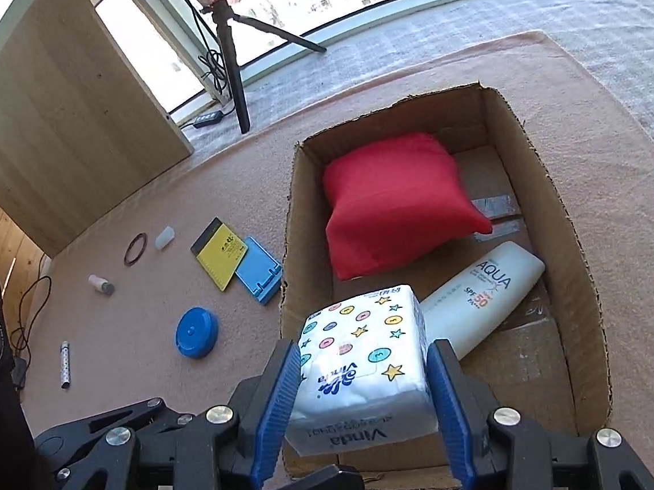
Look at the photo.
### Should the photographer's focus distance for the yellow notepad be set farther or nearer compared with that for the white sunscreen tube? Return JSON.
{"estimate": "farther"}

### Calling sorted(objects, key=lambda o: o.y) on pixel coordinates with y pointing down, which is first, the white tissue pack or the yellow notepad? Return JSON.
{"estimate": "the yellow notepad"}

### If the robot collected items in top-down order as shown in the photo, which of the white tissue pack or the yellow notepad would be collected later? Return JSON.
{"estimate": "the white tissue pack"}

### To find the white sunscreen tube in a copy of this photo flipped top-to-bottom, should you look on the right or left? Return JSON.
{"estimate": "right"}

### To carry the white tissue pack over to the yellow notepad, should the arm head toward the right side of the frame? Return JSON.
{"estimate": "no"}

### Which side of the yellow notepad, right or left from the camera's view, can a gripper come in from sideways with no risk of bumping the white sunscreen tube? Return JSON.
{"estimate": "left"}

